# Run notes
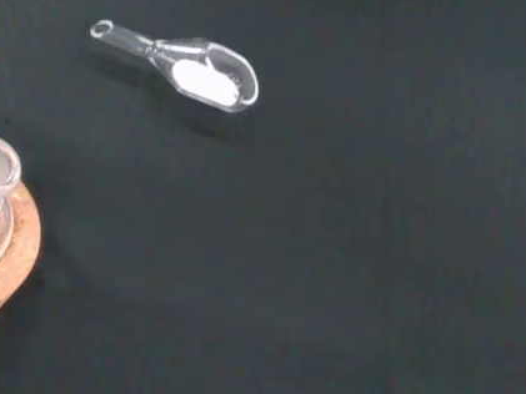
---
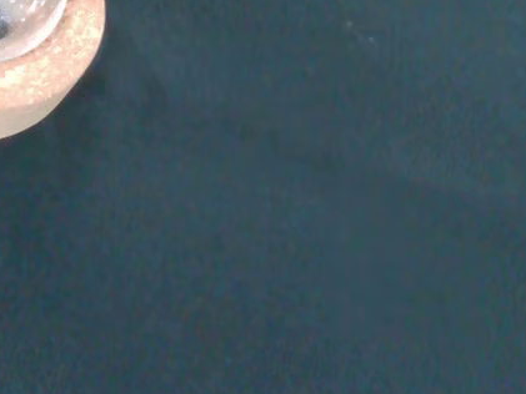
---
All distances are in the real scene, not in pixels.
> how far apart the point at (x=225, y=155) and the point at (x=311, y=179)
approx. 0.038 m
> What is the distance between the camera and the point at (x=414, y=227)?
approx. 0.318 m
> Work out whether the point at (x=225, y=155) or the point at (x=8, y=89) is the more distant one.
the point at (x=225, y=155)
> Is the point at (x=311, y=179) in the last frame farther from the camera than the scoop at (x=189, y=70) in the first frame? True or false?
false
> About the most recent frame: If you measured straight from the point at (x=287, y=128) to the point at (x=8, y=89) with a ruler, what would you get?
approx. 0.118 m
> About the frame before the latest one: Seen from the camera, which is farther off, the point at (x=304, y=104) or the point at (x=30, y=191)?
the point at (x=304, y=104)
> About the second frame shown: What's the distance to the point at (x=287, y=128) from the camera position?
approx. 0.297 m
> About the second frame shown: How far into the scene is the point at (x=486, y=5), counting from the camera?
approx. 0.382 m
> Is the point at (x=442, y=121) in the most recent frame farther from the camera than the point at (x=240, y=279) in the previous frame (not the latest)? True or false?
false
